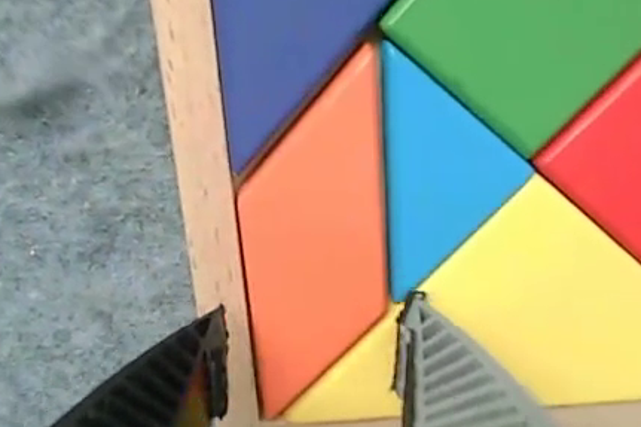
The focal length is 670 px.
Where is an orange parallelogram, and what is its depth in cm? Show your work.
Pixel: (308, 232)
Endpoints: (239, 234), (383, 227)
Apparent span = sqrt((383 - 239)^2 + (234 - 227)^2) = 144 px
Real span ≈ 2.6 cm
Depth = focal length * real span / apparent span = 670 * 2.6 / 144 = 12.1 cm
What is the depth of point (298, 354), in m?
0.13
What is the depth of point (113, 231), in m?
0.13
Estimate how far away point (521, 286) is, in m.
0.12
